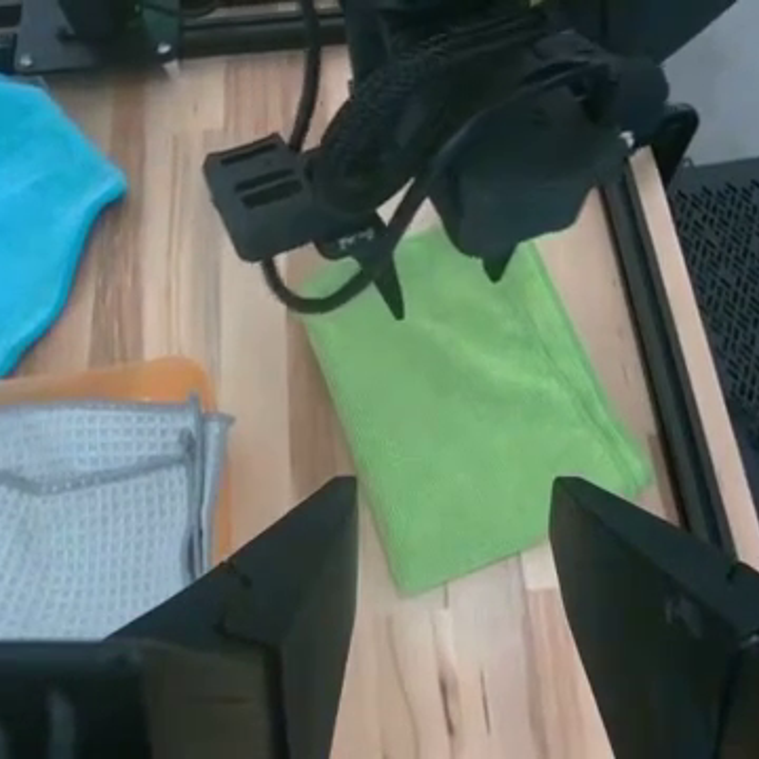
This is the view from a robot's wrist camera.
jaw alignment to the folded grey towel at 30,517 - 21.0cm to the left, 14.6cm down
the orange basket at 135,384 lateral offset - 15.8cm to the left
the green towel at 483,412 lateral position vs fingertips - 4.4cm to the right
